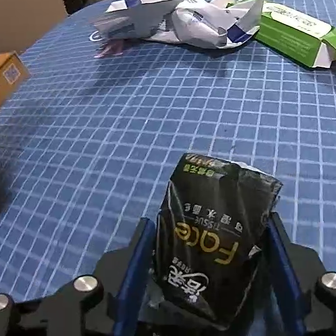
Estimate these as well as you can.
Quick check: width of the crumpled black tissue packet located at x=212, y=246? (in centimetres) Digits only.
4.1

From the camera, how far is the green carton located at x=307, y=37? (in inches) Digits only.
8.6

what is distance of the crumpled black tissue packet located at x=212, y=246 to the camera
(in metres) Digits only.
0.105

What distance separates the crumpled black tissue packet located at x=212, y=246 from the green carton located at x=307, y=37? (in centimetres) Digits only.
18.3

